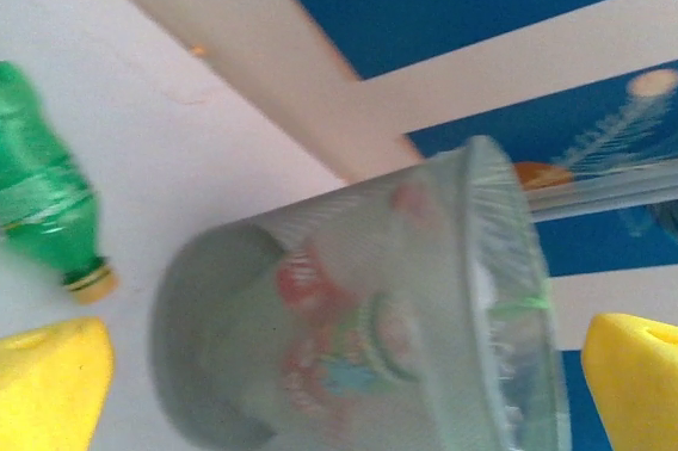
Query: Is the target, the green bottle, left or right of where the fingers are?
Result: left
Query: Forward gap along the gripper's pointing direction between gripper tips and the green bottle? Give it in inches. Leave out the unit.
Result: 6.8
